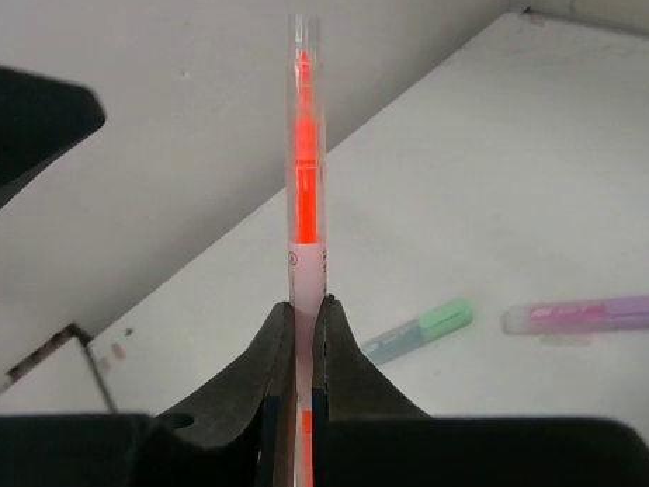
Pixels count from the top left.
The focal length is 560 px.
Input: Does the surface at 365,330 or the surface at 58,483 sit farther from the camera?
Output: surface at 365,330
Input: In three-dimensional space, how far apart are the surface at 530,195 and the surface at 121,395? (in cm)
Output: 45.3
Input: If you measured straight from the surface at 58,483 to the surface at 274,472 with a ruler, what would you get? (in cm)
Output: 3.6
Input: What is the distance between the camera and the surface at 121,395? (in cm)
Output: 56.5
